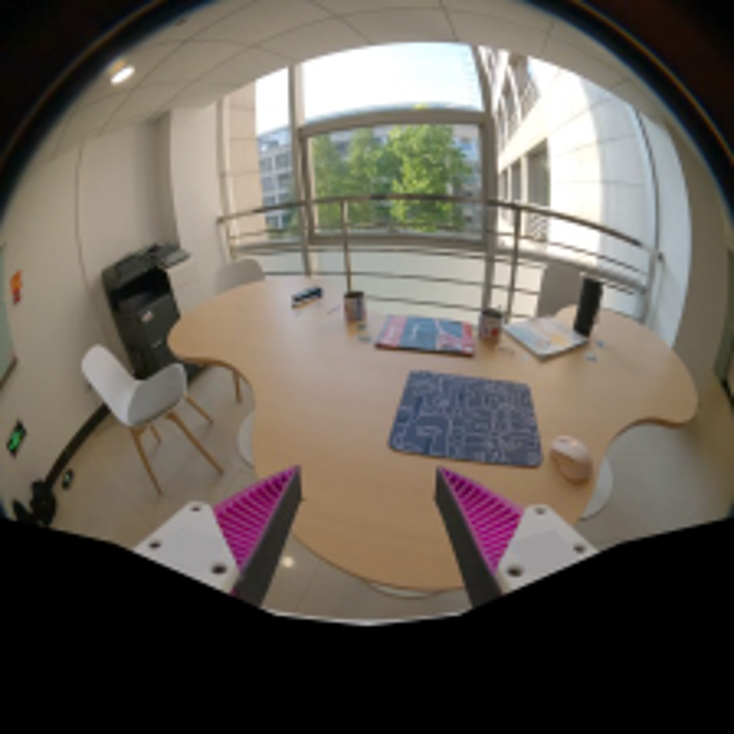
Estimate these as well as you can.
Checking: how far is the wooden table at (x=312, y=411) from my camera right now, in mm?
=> 619 millimeters.
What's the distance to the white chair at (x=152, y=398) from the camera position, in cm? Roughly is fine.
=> 113 centimeters.
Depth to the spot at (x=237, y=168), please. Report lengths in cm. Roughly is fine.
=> 254 centimeters.
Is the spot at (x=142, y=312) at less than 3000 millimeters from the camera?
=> Yep.
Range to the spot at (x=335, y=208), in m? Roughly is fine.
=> 2.16 meters.
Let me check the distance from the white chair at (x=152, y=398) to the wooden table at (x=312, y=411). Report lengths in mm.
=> 1091 millimeters.
